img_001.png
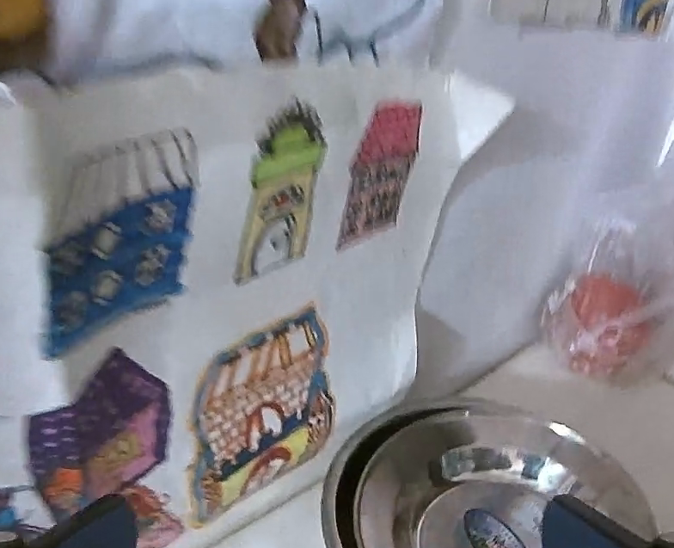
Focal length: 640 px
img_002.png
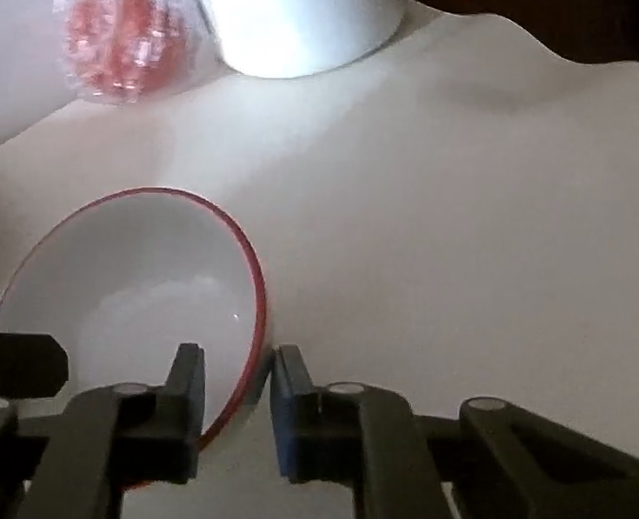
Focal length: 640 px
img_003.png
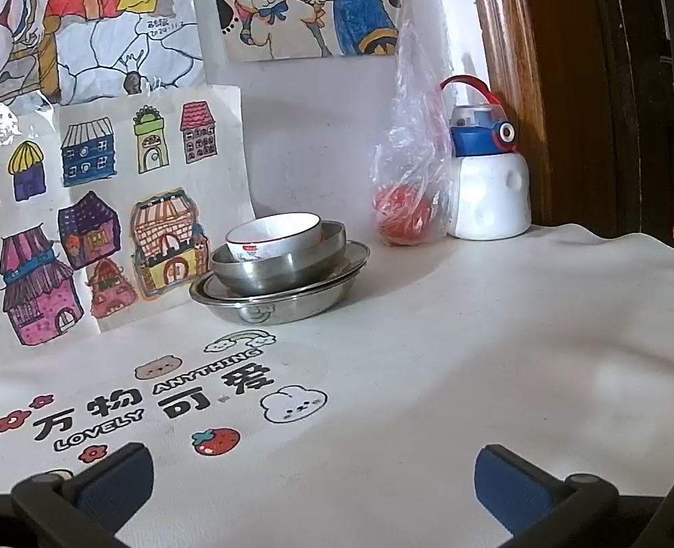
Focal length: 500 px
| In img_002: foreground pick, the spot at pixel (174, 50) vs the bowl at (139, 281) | bowl at (139, 281) |
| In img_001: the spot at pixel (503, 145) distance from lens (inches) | 12 |
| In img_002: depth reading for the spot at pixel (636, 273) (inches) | 7 |
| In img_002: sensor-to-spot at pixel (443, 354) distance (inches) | 7 |
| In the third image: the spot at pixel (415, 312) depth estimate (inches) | 16 |
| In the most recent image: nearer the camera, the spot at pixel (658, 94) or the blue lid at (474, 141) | blue lid at (474, 141) |
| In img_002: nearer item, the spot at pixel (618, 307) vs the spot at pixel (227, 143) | spot at pixel (618, 307) |
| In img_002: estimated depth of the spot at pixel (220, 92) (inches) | 13 |
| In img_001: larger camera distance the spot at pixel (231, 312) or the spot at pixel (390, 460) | spot at pixel (390, 460) |
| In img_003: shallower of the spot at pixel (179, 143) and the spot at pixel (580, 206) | spot at pixel (179, 143) |
